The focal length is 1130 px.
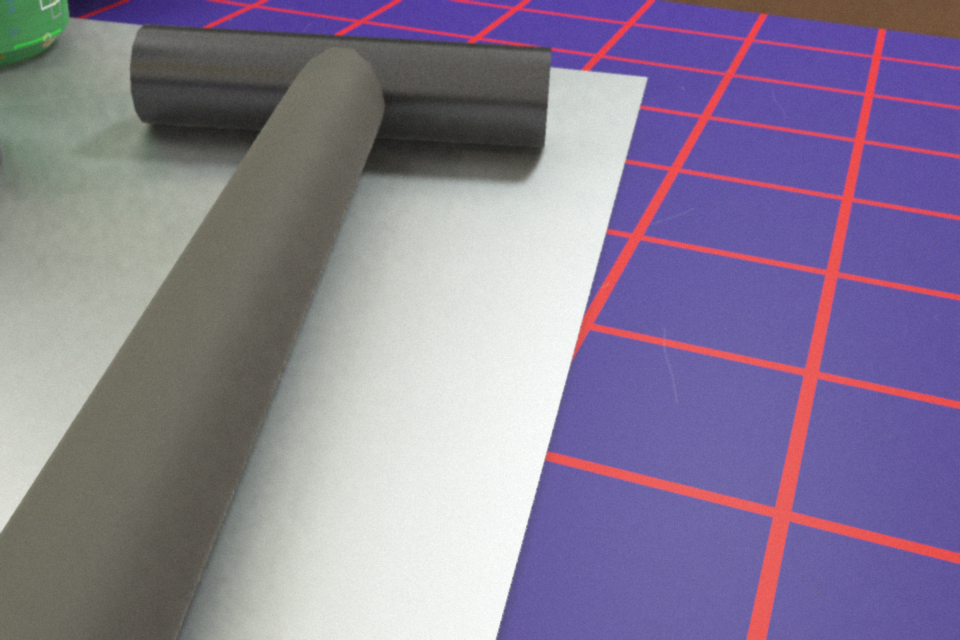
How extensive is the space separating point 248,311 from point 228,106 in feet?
0.438

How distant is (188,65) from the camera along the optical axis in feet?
0.973

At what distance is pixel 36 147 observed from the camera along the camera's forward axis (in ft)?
0.974

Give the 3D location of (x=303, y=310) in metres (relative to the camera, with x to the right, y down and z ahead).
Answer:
(-0.032, -0.002, 0.205)

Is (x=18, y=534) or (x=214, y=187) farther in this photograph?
(x=214, y=187)

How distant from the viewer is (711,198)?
288 millimetres

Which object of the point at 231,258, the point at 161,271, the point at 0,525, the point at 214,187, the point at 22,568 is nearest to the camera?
the point at 22,568

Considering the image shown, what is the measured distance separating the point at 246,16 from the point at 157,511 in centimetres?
31.0

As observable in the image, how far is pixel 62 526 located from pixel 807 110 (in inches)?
10.97

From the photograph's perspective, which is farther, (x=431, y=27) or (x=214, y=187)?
(x=431, y=27)

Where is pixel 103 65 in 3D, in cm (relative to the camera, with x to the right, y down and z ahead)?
(-11.9, -8.0, 35.7)

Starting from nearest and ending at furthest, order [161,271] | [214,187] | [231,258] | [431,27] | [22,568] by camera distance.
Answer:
[22,568]
[231,258]
[161,271]
[214,187]
[431,27]

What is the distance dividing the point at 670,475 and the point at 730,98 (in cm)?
19.9

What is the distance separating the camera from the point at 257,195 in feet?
0.704

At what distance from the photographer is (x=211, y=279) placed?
18.5 centimetres

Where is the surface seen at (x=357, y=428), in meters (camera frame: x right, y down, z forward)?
(-0.021, 0.019, 0.194)

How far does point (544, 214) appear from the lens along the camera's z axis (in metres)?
0.273

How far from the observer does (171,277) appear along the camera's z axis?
0.623ft

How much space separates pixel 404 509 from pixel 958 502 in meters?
0.090

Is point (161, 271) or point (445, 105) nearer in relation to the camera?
point (161, 271)

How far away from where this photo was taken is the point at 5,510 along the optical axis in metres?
0.172

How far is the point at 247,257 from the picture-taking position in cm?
19.4

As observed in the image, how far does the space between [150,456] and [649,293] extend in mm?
127
